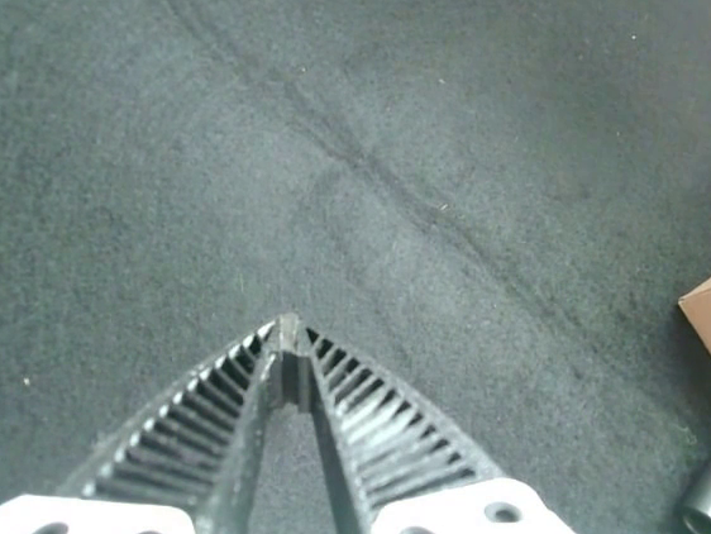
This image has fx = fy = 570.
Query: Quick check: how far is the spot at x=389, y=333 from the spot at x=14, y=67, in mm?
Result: 137 millimeters
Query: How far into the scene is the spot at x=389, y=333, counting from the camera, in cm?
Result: 18 centimeters
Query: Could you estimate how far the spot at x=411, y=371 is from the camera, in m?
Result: 0.18 meters
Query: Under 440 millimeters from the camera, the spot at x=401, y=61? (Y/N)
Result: Y
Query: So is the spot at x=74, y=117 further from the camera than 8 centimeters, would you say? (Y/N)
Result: Y
